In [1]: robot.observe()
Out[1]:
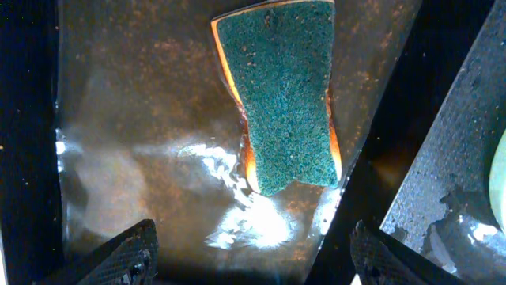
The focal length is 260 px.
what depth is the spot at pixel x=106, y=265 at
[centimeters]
The depth of the spot at pixel x=106, y=265 is 6.5 cm.
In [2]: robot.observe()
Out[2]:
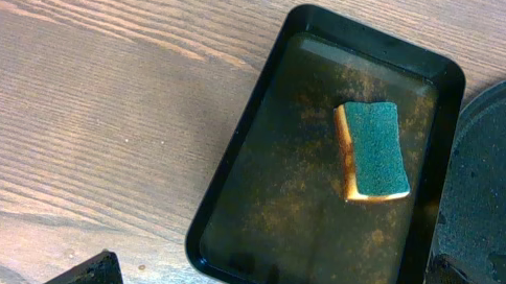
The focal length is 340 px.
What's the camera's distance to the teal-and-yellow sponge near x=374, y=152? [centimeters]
Measured from the camera, the teal-and-yellow sponge near x=374, y=152 is 29.7 cm away.
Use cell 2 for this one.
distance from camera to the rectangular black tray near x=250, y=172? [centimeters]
The rectangular black tray near x=250, y=172 lies at roughly 31.4 cm from the camera.
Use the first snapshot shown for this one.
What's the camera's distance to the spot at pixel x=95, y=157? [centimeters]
Along the camera's viewing axis, the spot at pixel x=95, y=157 is 15.1 cm out.
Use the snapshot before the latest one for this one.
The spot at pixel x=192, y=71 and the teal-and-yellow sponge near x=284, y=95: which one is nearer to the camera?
Of the teal-and-yellow sponge near x=284, y=95 and the spot at pixel x=192, y=71, the one nearer the lens is the teal-and-yellow sponge near x=284, y=95.
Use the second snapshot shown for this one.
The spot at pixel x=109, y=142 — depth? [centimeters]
The spot at pixel x=109, y=142 sits 32.0 cm from the camera.
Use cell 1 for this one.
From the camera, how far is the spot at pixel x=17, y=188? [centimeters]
The spot at pixel x=17, y=188 is at a depth of 12.1 cm.
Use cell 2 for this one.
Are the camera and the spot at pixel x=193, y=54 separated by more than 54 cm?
Nope.
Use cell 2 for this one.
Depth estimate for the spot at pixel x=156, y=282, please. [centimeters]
Along the camera's viewing axis, the spot at pixel x=156, y=282 is 28.1 cm out.
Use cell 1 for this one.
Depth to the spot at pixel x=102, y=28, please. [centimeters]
The range from the camera to the spot at pixel x=102, y=28 is 12.6 cm.
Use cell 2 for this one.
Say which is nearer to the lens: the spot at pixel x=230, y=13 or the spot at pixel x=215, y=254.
When the spot at pixel x=230, y=13 and the spot at pixel x=215, y=254 are compared by distance to the camera, the closer is the spot at pixel x=215, y=254.
